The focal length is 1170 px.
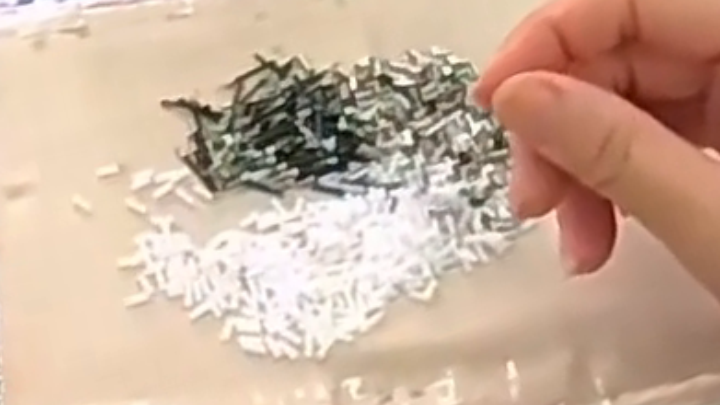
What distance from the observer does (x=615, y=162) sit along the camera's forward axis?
0.889 ft

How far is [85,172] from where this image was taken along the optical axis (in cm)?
34.0

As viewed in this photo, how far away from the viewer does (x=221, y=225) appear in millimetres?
333

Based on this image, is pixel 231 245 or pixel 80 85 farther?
pixel 80 85

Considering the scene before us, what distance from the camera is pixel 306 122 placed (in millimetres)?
355

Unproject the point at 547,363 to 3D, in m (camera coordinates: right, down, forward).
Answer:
(0.048, 0.042, 0.318)

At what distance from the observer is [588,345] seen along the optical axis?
1.060 feet

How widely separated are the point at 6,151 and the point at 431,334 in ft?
0.453

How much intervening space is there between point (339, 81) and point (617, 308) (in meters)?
0.109

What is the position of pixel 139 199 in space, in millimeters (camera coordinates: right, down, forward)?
(-65, -1, 337)

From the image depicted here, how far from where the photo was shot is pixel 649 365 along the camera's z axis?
1.056 feet

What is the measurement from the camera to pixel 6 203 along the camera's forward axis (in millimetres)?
335

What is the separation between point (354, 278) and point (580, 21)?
9.7 cm

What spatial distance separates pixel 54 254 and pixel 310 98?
94 mm

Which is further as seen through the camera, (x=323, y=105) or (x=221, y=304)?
(x=323, y=105)

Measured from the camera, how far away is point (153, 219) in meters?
0.333

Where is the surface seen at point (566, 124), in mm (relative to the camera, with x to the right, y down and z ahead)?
(46, -18, 272)

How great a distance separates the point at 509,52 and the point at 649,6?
0.032 meters

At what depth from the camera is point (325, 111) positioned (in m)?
0.359

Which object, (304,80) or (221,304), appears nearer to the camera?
(221,304)

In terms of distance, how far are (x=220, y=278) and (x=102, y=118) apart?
0.070 metres
